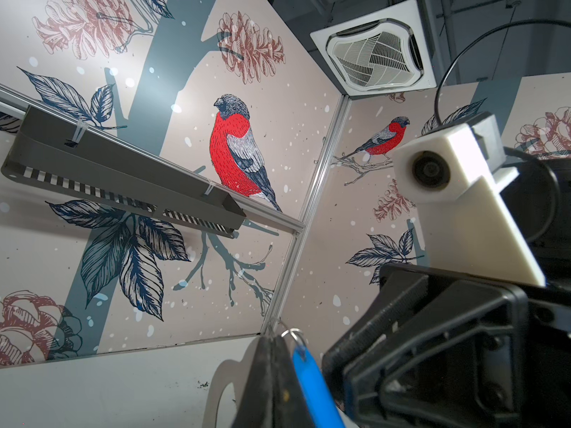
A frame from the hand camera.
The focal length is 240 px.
Input: For the spot at (275, 199) and the spot at (500, 356), whose distance to the camera is larger?
Output: spot at (275, 199)
Input: The spot at (412, 133) and the spot at (289, 234): distance (mm)?
Output: 526
Input: Of the spot at (469, 332) and the spot at (289, 234), which sits deeper in the scene?
Output: spot at (289, 234)
Input: Estimate depth: the spot at (294, 134). Use mm.
Output: 861
